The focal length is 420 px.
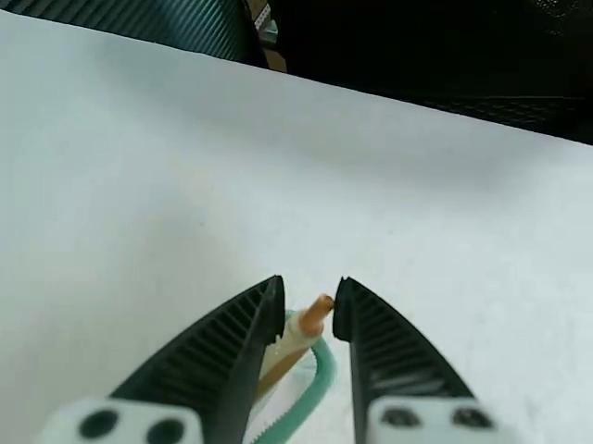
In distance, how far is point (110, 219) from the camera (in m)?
0.37

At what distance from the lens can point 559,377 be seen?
1.017 feet

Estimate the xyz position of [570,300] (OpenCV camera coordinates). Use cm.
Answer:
(20.5, 6.1, 32.8)

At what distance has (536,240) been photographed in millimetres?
344

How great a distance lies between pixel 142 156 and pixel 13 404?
0.733ft

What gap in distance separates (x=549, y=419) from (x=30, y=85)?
21.64 inches

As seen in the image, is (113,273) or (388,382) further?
(113,273)

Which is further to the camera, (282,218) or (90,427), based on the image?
(282,218)

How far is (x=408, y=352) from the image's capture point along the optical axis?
96 mm

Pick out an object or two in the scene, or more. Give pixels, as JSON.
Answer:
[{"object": "pencil", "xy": [320, 309]}]

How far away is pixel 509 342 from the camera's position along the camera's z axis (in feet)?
1.05

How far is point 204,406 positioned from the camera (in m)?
0.08

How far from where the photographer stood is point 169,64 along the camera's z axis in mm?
412

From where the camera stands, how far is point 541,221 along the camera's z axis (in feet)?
1.15

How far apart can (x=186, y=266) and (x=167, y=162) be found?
0.10m

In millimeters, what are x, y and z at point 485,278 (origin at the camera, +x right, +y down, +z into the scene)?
(142, 45, 336)

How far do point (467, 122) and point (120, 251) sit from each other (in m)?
0.33

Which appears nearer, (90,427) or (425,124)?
(90,427)
